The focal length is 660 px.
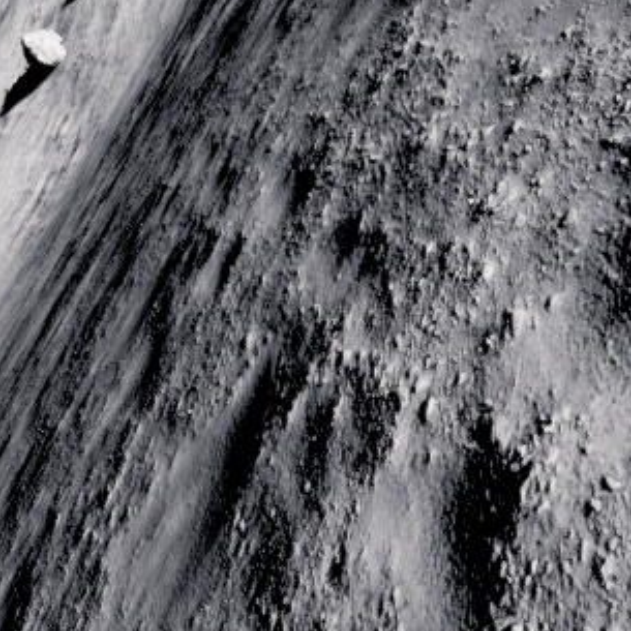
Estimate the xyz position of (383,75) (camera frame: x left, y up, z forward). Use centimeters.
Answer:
(-57, 195, 518)

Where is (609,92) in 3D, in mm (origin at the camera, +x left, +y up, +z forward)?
(-1342, 1023, 2756)

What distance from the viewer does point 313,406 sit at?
3573mm

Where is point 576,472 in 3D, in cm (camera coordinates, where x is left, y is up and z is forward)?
(-84, -50, 206)

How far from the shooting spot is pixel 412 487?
2666 millimetres

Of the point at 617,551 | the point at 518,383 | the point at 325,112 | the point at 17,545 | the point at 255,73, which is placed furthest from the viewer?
the point at 255,73

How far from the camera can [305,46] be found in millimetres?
7963

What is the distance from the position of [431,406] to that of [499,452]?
48cm

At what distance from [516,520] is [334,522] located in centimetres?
100

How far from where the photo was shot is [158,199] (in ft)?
35.0

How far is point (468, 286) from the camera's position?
2.96 m

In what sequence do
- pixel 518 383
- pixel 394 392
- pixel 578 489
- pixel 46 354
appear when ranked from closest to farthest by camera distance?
pixel 578 489 < pixel 518 383 < pixel 394 392 < pixel 46 354

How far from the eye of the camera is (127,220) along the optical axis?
39.6 ft

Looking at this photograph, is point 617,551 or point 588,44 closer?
point 617,551

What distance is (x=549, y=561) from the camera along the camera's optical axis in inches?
78.9

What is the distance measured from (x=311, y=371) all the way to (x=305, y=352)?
0.64ft

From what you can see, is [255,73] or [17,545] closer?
[17,545]

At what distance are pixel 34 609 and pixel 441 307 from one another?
419 centimetres

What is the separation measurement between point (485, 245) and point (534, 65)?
118 cm

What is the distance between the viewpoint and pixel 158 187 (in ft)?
37.0

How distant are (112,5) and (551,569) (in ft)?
140

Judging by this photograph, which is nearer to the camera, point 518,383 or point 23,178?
point 518,383

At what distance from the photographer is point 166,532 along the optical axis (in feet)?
14.1
